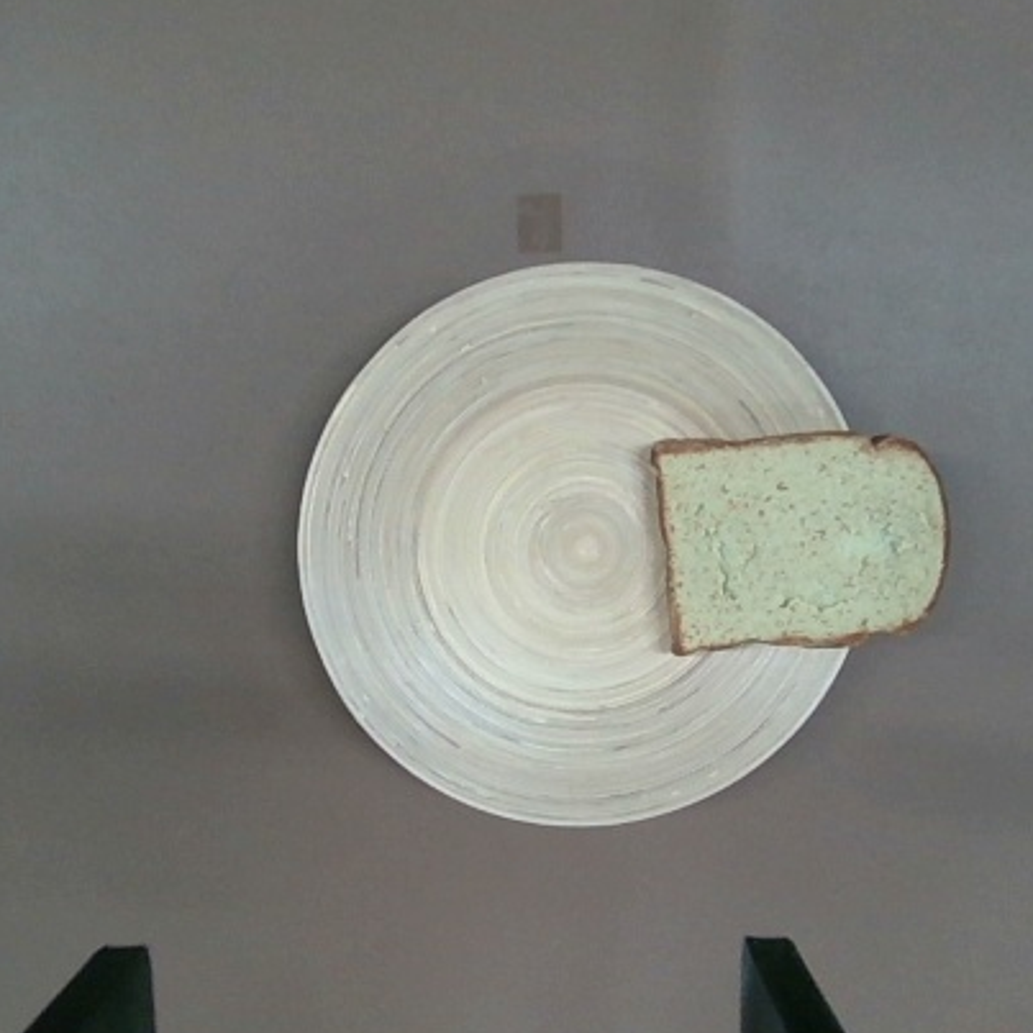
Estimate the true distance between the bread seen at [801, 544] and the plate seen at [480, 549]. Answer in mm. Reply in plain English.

Roughly 171 mm.

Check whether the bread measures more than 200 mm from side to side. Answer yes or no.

No

